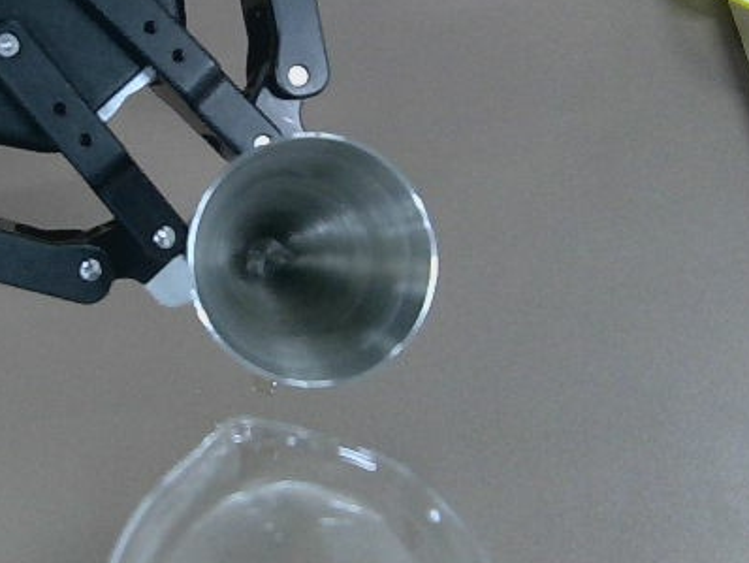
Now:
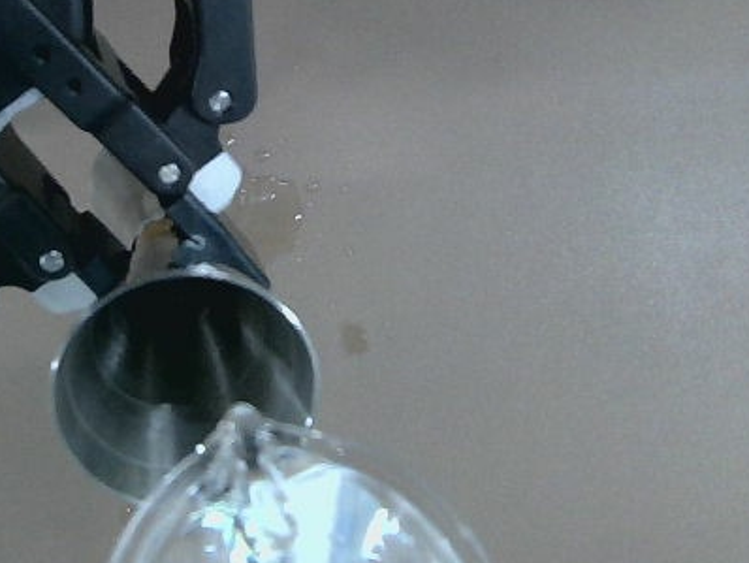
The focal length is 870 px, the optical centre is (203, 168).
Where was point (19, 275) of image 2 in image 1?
moved
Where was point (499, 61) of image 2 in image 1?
[494, 236]
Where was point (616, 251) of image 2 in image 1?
[654, 415]
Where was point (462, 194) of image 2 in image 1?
[486, 368]
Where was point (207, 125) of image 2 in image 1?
moved
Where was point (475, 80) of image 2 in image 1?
[475, 255]
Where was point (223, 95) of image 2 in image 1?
moved
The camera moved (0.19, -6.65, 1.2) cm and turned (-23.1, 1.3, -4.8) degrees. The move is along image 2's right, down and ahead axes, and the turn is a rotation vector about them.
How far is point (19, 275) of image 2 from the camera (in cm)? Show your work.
In image 1: it moved, so can't triangulate
Depth ≈ 18.9 cm
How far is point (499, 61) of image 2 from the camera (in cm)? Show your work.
In image 1: (494, 236)
Lens distortion: small
Corrected for the turn = (494, 236) rotated by (23.1, -1.3, 4.8) degrees = (493, -99)
Parallax in y = -99 − 61 = -160 px
Pixels from centre = -99 − 168 = -267 px
Depth = (focal length × move down − pixels from centre × move ahead) ÷ parallax = (870 × (-6.65) − (-267) × 1.2) ÷ (-160) = (-5785.5 − (-320.4)) ÷ (-160) = -5465.1 ÷ (-160) = 34.2 cm
